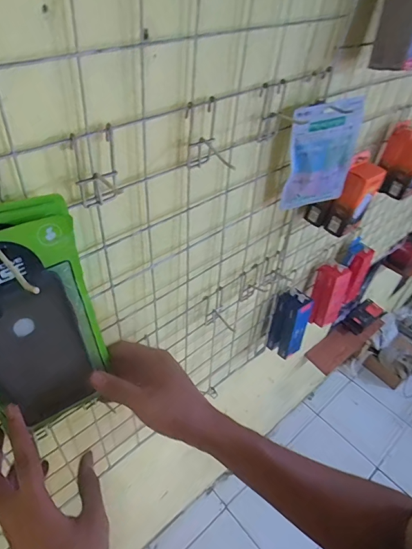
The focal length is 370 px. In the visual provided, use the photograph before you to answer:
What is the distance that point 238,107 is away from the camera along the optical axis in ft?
1.354

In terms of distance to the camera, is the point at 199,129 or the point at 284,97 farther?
the point at 284,97

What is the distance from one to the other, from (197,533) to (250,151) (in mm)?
1293

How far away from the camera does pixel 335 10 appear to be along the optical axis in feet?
1.394

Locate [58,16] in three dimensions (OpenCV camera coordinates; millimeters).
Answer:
(-100, -174, 247)

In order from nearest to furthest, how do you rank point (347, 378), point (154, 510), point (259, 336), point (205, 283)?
point (205, 283) → point (259, 336) → point (154, 510) → point (347, 378)

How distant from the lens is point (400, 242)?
132.9 cm

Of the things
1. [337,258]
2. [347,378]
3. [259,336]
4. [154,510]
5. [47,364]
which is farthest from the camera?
[347,378]

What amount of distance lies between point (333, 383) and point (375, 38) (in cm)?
164.2

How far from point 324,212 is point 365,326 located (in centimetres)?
92.2

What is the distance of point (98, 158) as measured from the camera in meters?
0.327

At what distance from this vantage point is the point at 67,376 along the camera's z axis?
0.518m

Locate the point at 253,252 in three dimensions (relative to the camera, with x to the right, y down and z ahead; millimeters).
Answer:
(80, -38, 634)

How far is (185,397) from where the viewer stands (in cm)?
35.4

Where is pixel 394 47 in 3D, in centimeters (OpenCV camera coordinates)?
(23.6, -28.4, 47.9)

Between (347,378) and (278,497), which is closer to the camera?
(278,497)

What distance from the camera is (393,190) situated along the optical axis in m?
0.739

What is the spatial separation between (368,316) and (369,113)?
0.939 m

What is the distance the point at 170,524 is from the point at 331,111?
1367 mm

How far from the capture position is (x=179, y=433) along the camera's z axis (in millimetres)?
341

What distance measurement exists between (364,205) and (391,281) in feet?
5.109

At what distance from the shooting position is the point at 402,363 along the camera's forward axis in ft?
6.013

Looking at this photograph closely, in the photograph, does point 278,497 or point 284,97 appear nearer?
point 278,497
